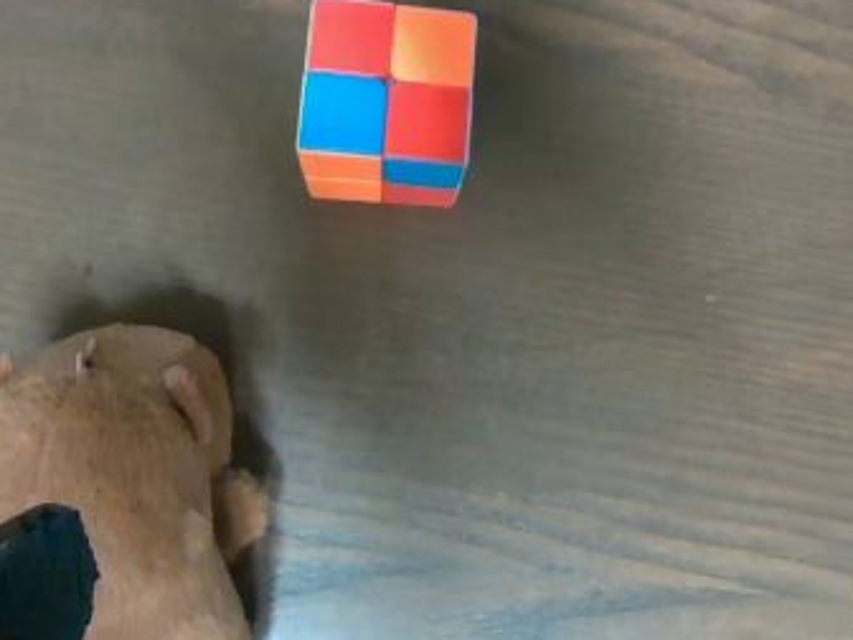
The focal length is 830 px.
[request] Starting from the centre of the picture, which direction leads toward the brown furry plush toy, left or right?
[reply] left
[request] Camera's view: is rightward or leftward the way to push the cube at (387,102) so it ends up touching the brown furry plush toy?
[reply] leftward
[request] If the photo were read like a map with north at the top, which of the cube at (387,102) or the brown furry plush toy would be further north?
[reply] the cube
